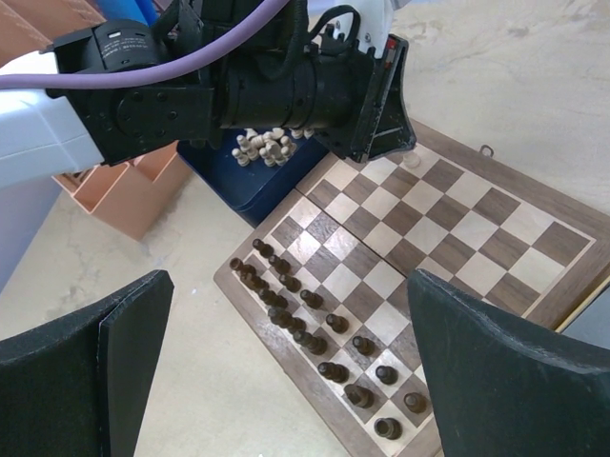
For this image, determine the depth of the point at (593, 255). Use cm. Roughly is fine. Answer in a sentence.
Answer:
In camera coordinates, the point at (593, 255) has a depth of 33 centimetres.
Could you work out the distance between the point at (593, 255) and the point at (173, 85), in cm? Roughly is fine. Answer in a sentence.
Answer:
The segment joining the point at (593, 255) and the point at (173, 85) has a length of 34 centimetres.
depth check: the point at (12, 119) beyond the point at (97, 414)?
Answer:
yes
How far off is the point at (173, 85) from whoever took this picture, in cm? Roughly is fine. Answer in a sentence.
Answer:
From the lens, the point at (173, 85) is about 24 centimetres away.
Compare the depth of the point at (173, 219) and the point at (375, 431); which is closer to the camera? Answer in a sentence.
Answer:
Comparing the point at (173, 219) and the point at (375, 431), the smaller distance from the camera belongs to the point at (375, 431).
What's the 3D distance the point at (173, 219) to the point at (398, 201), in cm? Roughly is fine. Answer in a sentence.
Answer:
The estimated distance from the point at (398, 201) to the point at (173, 219) is 33 centimetres.
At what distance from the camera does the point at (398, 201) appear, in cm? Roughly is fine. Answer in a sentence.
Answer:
From the viewpoint of this photo, the point at (398, 201) is 43 centimetres away.
